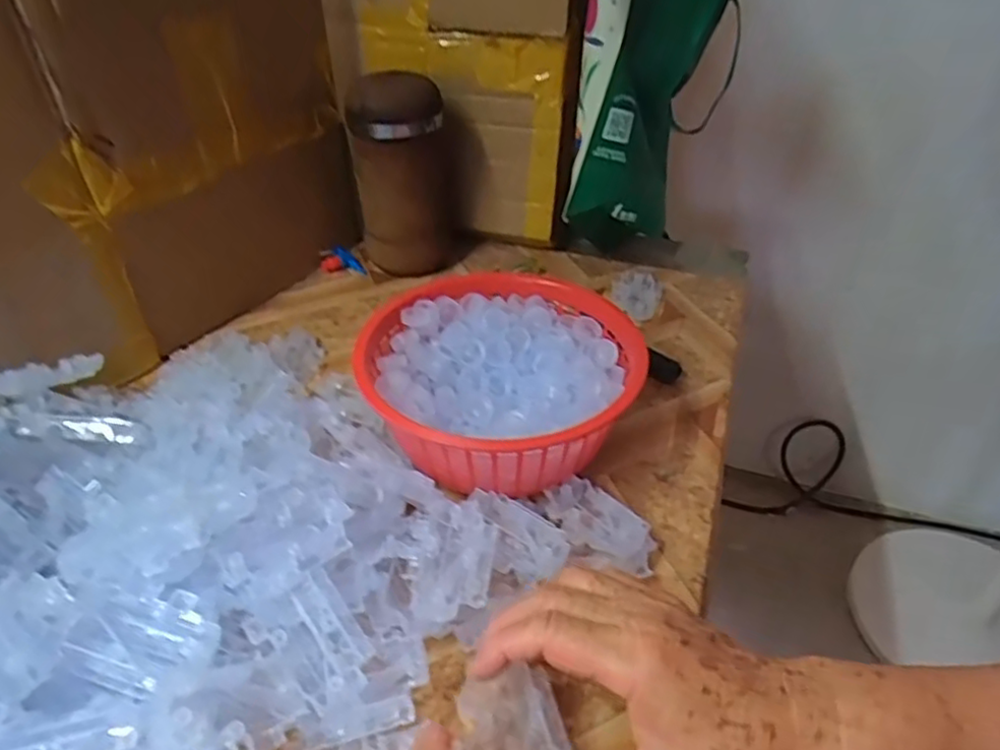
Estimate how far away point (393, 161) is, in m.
0.61
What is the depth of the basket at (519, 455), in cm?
47.1
